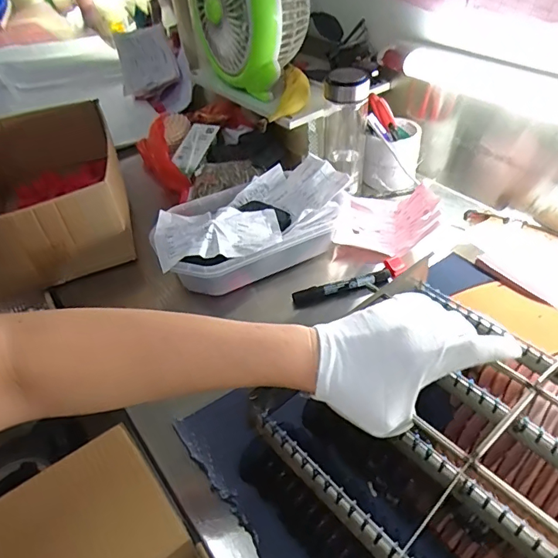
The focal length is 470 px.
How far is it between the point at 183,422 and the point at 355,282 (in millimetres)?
275

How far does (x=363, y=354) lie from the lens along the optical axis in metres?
0.350

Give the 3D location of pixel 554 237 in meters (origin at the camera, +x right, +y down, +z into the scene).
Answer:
(0.384, -0.058, 0.649)

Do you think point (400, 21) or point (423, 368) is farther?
point (400, 21)

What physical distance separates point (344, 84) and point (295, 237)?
23.2 cm

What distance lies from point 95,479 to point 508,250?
58.3 centimetres

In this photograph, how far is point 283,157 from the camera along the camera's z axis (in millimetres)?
820

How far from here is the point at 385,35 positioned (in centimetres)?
75.3

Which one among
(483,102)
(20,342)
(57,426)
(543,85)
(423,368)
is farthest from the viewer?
(483,102)

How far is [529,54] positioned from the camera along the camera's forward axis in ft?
1.882

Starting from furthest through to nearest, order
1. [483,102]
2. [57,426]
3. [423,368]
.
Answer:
[483,102] → [57,426] → [423,368]

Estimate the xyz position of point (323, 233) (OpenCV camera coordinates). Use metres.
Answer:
(0.060, -0.060, 0.619)

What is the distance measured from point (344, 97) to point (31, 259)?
0.472 m

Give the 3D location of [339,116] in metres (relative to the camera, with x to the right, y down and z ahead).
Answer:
(0.094, -0.255, 0.732)

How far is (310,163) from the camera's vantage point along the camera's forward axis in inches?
27.68

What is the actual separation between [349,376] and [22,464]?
44.0 centimetres

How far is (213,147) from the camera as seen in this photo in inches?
32.54

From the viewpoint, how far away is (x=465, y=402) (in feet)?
1.331

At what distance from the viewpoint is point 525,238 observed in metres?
0.654

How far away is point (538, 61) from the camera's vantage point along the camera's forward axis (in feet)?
1.858

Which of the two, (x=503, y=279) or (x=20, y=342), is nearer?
(x=20, y=342)

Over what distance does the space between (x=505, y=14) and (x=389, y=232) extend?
31.1 cm

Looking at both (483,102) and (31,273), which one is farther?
(483,102)
